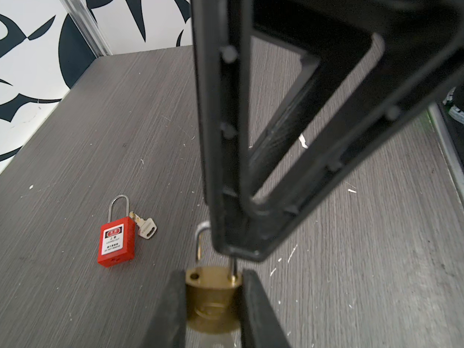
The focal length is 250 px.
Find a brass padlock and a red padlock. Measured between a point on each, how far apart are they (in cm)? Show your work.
Brass padlock: at (214, 283), depth ≈ 8.9 cm
Red padlock: at (117, 237), depth ≈ 30.6 cm
Difference across the image ≈ 13.2 cm
Depth difference = 30.6 - 8.9 = 21.7 cm
Straight-line distance = √(difference across the image² + depth difference²) = √(13.2² + 21.7²) = 25.4 cm
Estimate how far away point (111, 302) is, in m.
0.280
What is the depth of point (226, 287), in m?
0.088
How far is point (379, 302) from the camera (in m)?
0.220
